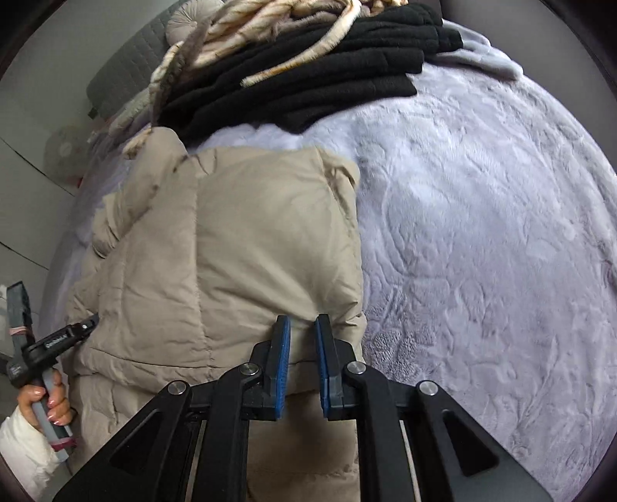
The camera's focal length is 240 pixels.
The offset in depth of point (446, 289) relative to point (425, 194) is -2.7 centimeters.
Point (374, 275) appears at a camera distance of 13.8 centimeters.
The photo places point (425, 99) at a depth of 17.9 centimeters.
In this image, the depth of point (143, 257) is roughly 14.7 centimeters.
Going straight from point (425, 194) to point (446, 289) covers 6.8 centimeters.
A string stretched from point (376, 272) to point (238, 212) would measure 9.1 centimeters.
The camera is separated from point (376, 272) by 13.9 centimeters.
